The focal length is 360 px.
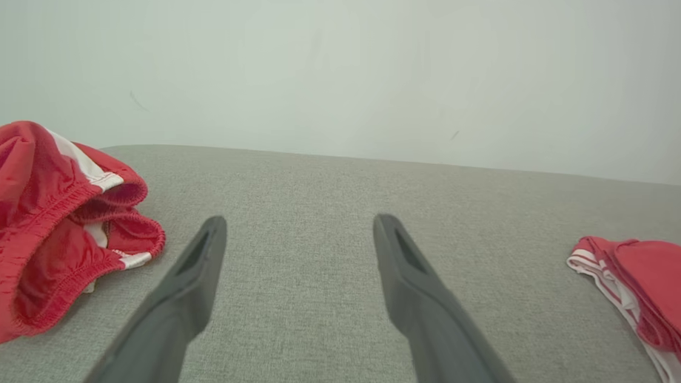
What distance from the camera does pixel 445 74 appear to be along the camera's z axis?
2.094 ft

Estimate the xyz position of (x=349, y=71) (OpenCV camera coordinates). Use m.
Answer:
(0.012, -0.201, 0.623)

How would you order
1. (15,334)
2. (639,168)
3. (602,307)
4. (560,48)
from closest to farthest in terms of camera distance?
(15,334), (602,307), (560,48), (639,168)

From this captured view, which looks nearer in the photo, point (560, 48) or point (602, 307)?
point (602, 307)

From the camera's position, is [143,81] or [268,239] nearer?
[268,239]

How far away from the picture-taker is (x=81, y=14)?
21.47 inches

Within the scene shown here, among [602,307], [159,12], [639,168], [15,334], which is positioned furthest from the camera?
[639,168]

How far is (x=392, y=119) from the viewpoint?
2.182ft

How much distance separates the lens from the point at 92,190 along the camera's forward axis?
0.23 m

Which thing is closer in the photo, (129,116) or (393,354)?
(393,354)

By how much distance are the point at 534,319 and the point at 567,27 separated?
1.798 ft

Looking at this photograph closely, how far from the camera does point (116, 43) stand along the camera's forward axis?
0.57 m

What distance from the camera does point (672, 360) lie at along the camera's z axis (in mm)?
243

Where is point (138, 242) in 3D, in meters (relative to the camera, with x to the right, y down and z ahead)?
(-0.158, 0.039, 0.261)

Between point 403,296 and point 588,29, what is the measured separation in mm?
717

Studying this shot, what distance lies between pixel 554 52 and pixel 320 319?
24.51 inches

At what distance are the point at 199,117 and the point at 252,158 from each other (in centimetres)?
24.7

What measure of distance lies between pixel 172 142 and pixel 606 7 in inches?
29.71

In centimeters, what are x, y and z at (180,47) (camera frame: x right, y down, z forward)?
(-26.8, -24.1, 58.2)

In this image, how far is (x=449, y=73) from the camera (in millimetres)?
639

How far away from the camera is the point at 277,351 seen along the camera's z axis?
0.21m

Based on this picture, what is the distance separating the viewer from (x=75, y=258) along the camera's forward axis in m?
0.22

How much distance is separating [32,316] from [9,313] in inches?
1.24
